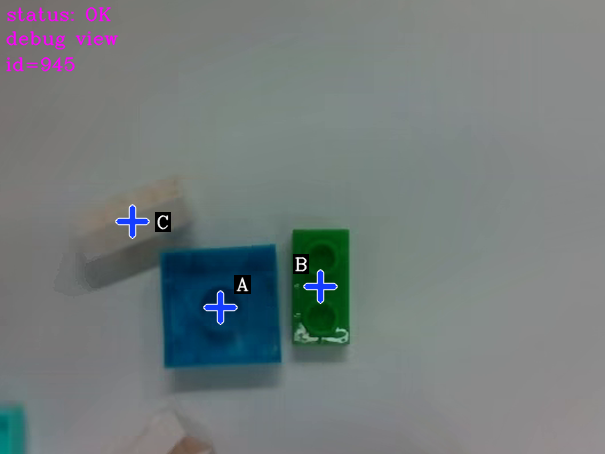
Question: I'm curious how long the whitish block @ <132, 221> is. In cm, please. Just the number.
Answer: 3.0

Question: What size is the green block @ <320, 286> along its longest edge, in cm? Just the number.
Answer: 3.1

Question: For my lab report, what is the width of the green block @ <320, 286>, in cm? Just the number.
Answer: 1.5

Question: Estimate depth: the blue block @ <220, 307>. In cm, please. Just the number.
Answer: 19.0

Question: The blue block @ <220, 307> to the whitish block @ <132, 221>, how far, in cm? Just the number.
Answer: 3.3

